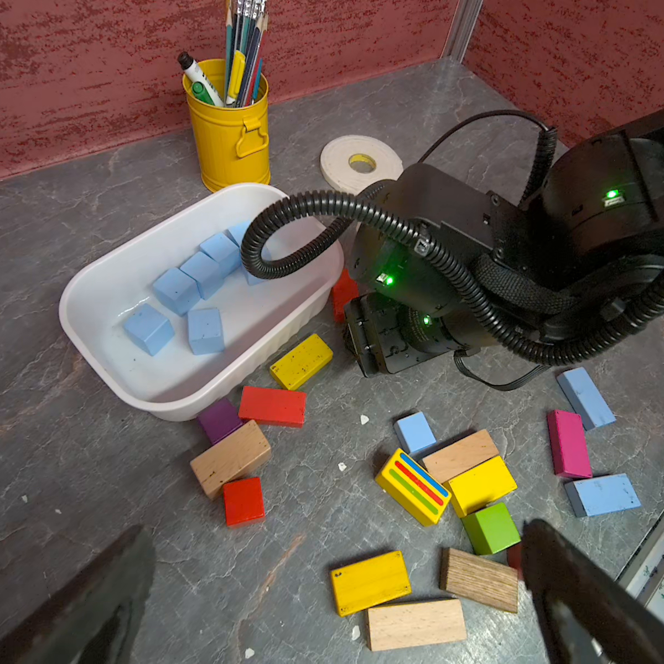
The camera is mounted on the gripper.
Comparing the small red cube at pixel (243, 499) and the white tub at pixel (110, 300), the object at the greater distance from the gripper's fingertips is the white tub.
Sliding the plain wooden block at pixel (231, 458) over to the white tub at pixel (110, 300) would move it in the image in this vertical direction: up.
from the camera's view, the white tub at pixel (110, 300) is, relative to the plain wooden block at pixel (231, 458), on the left.
